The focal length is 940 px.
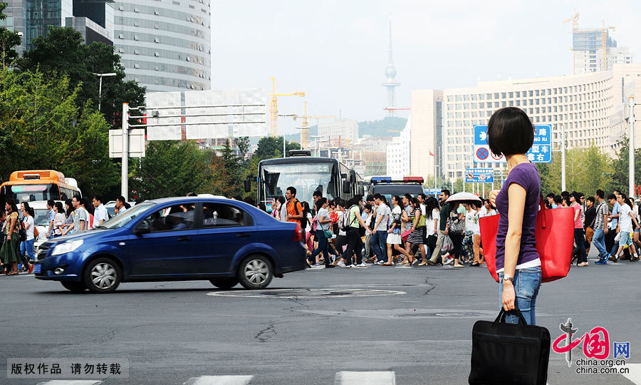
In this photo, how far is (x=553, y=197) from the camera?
86.4 feet

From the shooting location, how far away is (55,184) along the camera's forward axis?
36.2 m

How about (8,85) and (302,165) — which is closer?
(302,165)

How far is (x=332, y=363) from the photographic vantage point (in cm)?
776

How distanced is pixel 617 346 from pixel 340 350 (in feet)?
8.31

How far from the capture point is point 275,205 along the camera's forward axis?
88.1 feet

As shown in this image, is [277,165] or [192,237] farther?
[277,165]

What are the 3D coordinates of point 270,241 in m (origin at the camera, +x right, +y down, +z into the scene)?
(-0.83, 0.81, 15.66)

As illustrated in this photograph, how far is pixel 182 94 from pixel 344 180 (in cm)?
910

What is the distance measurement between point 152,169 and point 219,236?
5886 centimetres

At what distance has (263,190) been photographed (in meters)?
32.8

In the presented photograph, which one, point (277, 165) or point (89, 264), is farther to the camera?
point (277, 165)

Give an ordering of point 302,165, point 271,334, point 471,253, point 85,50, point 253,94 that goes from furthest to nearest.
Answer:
1. point 85,50
2. point 253,94
3. point 302,165
4. point 471,253
5. point 271,334

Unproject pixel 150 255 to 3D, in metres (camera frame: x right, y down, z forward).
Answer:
(-2.72, 1.01, 15.10)

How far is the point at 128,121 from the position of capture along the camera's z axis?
34469 mm

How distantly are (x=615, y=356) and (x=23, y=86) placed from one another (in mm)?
46370

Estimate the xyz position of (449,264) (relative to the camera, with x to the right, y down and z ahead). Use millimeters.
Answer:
(3435, 1931, 25203)

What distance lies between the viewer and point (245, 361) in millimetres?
7938

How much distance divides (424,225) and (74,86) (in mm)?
46062

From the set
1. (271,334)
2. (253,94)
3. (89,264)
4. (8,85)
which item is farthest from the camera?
(8,85)

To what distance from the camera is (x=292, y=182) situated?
3275 cm

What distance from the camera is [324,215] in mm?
24234

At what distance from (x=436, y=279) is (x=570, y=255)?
14.1m
